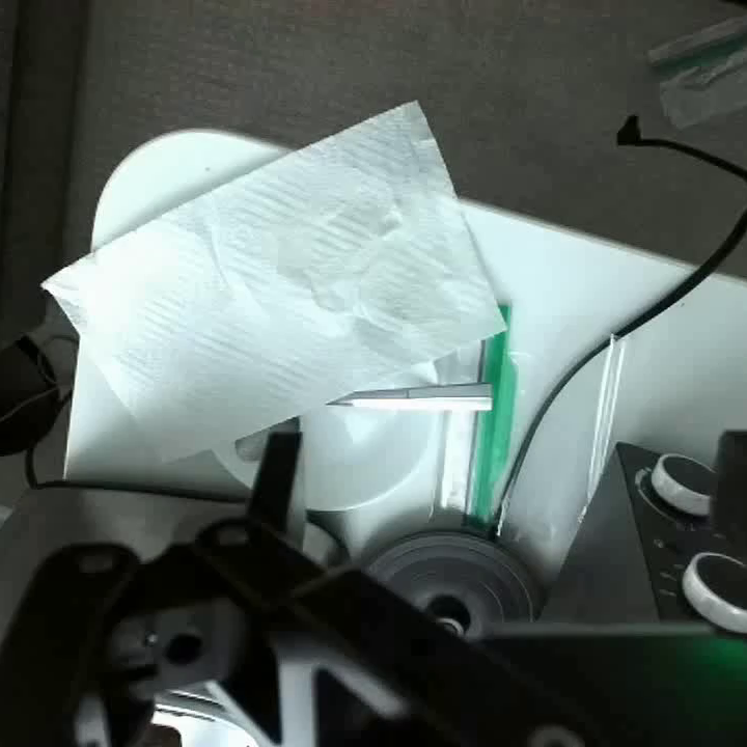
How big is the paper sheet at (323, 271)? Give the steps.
Physical size ≈ 27.3 cm
Opposite edges: (98, 366), (461, 214)
Size in the image = √((461 - 98)² + (366 - 214)²) = 394 px
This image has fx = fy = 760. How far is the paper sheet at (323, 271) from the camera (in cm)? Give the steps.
Depth = focal length · physical size / size in the image = 760 · 27.3 / 394 = 52.7 cm
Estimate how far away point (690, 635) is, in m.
0.10
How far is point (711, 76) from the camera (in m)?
1.12
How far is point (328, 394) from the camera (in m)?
0.52
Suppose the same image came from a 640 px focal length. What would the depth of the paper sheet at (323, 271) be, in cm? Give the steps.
Depth = focal length · physical size / size in the image = 640 · 27.3 / 394 = 44.3 cm
